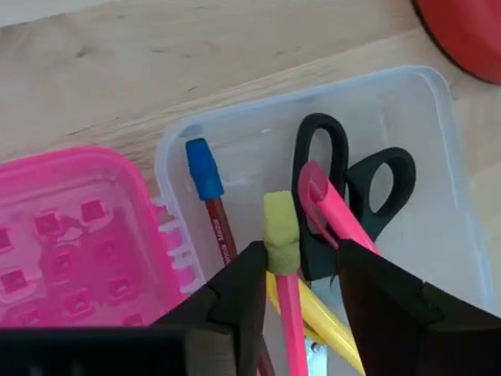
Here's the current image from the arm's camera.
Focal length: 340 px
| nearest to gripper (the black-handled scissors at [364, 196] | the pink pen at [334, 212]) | the pink pen |
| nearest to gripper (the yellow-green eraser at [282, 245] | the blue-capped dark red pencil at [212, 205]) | the yellow-green eraser |
